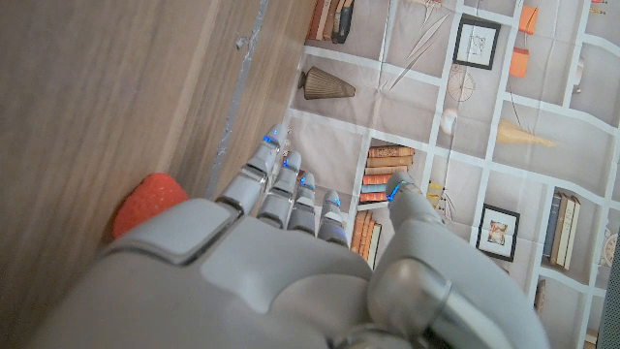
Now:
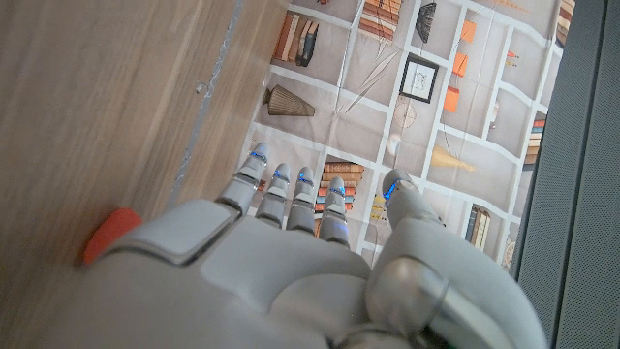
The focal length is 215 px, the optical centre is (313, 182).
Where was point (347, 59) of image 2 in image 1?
[389, 30]
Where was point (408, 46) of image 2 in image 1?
[460, 6]
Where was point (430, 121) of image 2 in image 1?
[493, 91]
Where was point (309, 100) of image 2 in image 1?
[348, 79]
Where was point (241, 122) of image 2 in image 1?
[277, 110]
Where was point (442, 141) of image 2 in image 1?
[509, 113]
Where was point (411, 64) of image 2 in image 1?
[465, 27]
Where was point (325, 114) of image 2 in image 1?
[367, 93]
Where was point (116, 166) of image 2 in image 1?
[149, 114]
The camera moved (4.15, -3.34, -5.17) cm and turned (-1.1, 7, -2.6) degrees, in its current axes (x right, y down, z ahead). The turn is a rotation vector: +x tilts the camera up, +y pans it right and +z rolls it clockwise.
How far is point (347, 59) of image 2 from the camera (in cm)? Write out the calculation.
Same point in image 1: (389, 30)
Lens distortion: small, but non-square pixels can throw off triangulation
Depth by eye ≈ 58.1 cm
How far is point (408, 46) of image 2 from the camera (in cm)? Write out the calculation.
Same point in image 1: (460, 6)
Lens distortion: small, but non-square pixels can throw off triangulation
Depth by eye ≈ 60.4 cm
